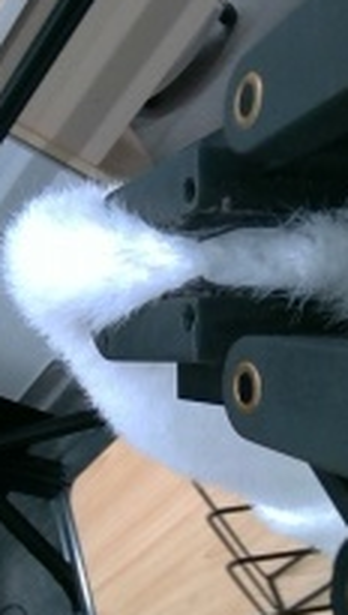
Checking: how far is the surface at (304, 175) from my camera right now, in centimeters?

Roughly 8.5 cm from the viewpoint.

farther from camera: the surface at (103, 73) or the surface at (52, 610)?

My answer is the surface at (52, 610).

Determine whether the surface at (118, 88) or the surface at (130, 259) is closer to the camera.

It's the surface at (130, 259).

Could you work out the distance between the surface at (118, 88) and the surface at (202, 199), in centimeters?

Just about 146.2 cm.

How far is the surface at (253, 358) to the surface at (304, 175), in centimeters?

That's roughly 2.7 cm.

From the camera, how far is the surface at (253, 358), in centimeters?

Its depth is about 7.1 cm.

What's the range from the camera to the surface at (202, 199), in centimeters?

The depth is 8.0 cm.

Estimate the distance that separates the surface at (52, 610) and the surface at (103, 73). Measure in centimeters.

Estimated: 135.0 cm.

